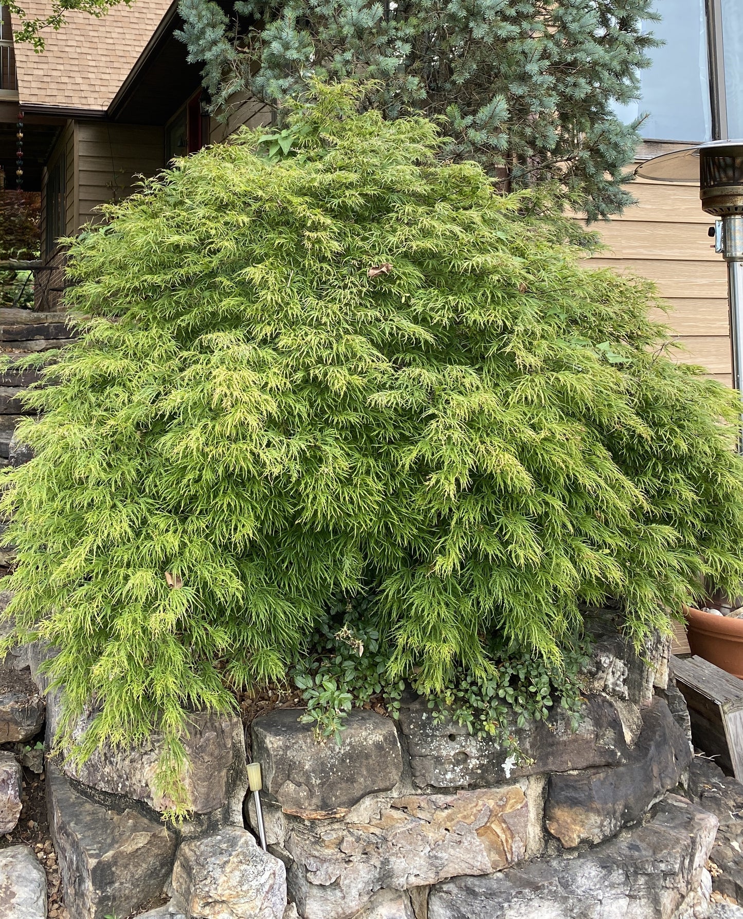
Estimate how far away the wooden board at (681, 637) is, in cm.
500.0
